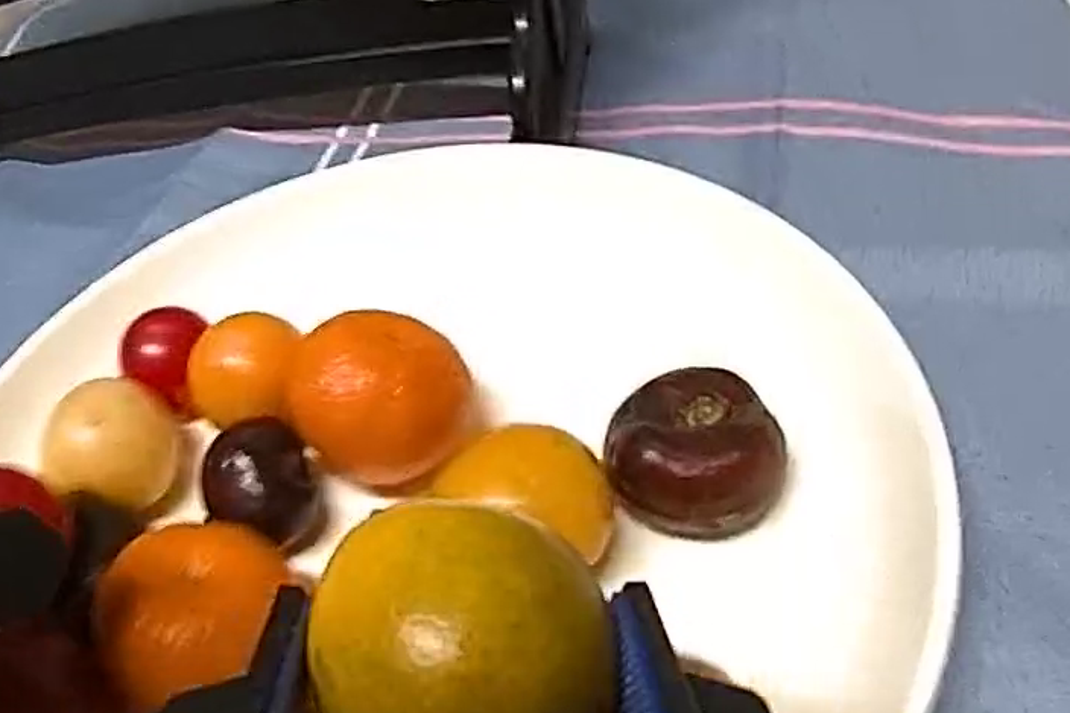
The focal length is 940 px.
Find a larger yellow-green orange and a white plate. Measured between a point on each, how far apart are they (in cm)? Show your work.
Larger yellow-green orange: pixel (461, 648), depth ≈ 9.8 cm
White plate: pixel (578, 278), depth ≈ 25.7 cm
Difference in the image plane ≈ 6.4 cm
Depth difference = 25.7 − 9.8 = 15.9 cm
Straight-line distance = √(difference in the image plane² + depth difference²) = √(6.4² + 15.9²) = 17.1 cm
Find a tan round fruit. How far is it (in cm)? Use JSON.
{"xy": [114, 443], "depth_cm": 22.5}
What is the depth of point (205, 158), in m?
0.37
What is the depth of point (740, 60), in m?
0.33
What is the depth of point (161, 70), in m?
0.36
